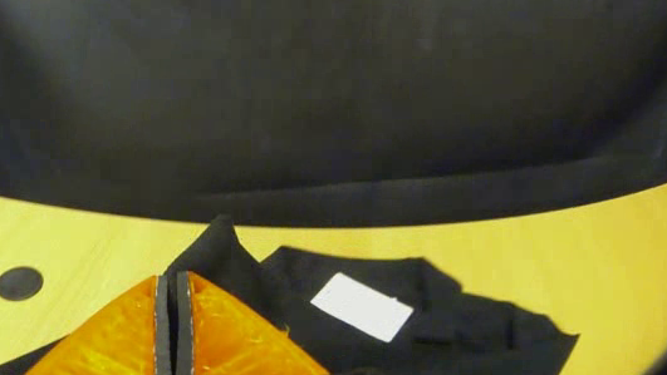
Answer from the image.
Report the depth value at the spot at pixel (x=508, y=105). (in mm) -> 516 mm
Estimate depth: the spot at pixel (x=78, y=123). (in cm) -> 43.4 cm
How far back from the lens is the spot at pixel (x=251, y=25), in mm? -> 406 mm
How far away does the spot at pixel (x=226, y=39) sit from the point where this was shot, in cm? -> 40.9 cm
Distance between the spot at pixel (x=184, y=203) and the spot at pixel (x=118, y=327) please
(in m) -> 0.463 m
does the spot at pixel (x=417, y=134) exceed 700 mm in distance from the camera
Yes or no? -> no
